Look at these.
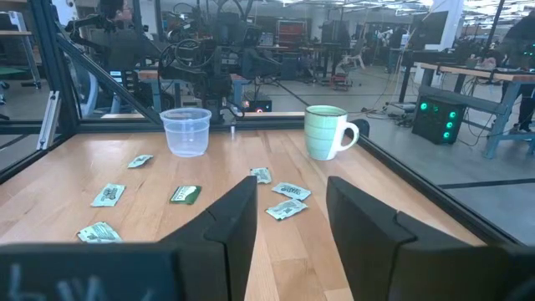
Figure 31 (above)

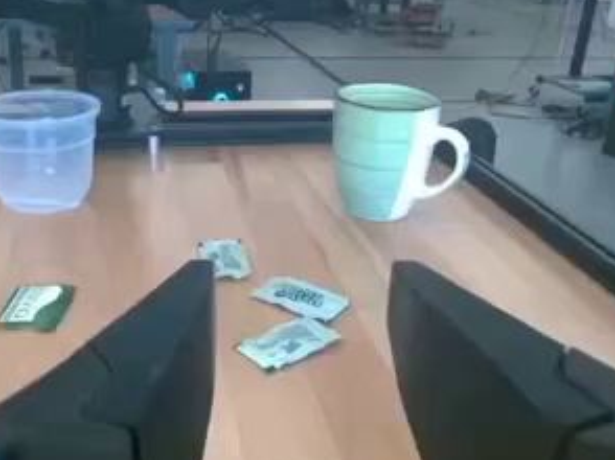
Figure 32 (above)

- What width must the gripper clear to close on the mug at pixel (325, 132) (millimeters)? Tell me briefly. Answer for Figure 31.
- 113 mm, roughly.
